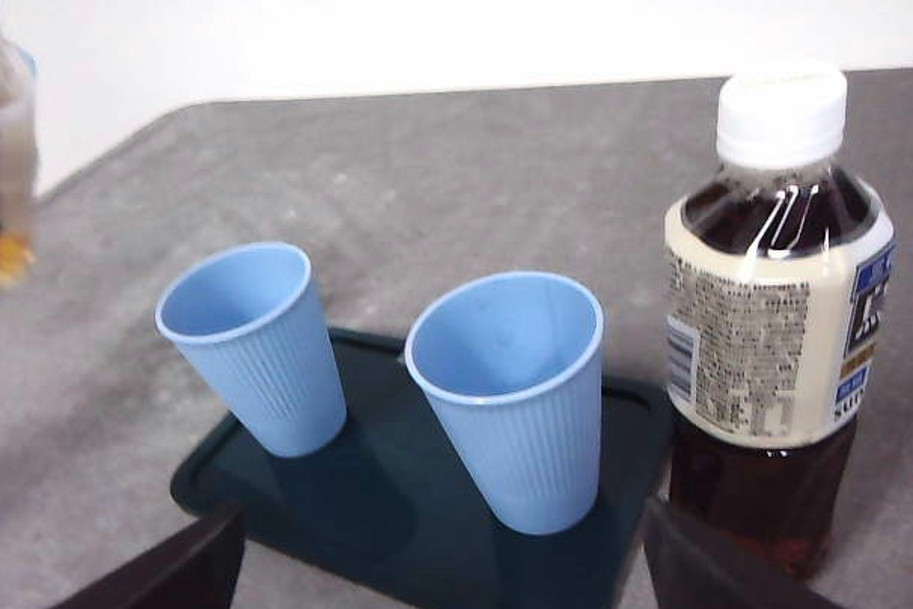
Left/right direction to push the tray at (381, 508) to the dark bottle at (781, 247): right.
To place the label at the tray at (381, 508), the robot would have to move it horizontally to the left in the image.
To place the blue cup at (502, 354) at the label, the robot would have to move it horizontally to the right in the image.
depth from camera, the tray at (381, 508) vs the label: farther
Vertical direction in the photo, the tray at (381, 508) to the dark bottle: up.
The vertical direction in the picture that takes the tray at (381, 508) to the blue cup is up.
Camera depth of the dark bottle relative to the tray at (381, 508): closer.
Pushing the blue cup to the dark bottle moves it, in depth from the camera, closer
